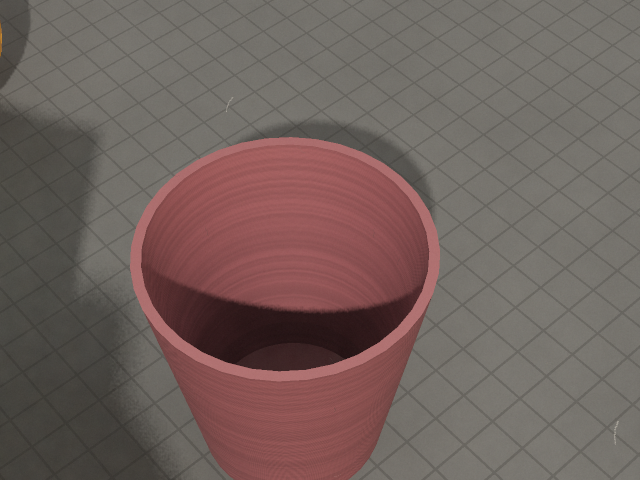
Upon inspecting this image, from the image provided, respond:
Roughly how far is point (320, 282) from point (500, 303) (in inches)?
2.96

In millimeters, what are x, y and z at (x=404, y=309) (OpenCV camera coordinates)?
(25, 21, 352)

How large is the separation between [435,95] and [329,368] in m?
0.216

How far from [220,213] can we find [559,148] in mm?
171

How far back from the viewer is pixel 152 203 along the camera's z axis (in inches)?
13.23

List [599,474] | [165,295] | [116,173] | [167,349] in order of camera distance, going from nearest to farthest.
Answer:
1. [167,349]
2. [165,295]
3. [599,474]
4. [116,173]

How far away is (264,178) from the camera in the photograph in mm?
358

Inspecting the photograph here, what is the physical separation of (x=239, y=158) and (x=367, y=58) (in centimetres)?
17.0

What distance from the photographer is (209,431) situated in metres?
0.353

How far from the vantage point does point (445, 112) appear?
19.10 inches

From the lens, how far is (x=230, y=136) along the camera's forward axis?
1.565 feet

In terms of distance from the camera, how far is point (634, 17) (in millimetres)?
522

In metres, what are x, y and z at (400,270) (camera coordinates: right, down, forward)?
(0.024, 0.009, 0.353)

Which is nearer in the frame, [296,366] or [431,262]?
[431,262]

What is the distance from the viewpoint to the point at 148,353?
0.412m

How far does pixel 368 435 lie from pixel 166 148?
0.168 m

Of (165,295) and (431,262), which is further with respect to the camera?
(165,295)

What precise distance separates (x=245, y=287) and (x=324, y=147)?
2.43 inches

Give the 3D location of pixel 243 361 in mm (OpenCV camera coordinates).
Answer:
(-26, 42, 405)

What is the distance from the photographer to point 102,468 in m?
0.384

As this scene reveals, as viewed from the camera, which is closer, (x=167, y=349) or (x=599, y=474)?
(x=167, y=349)

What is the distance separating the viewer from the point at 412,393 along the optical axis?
0.401 meters

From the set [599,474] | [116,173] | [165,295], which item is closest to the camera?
[165,295]
